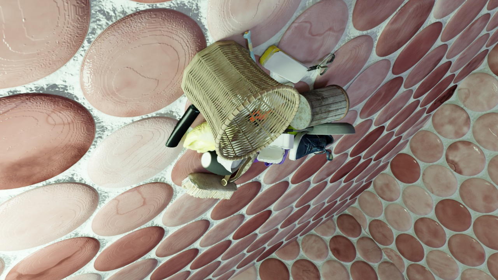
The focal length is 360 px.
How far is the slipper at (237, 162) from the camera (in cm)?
113.2
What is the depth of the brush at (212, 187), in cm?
125.5
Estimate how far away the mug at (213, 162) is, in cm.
114.7
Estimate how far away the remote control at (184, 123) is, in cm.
95.7
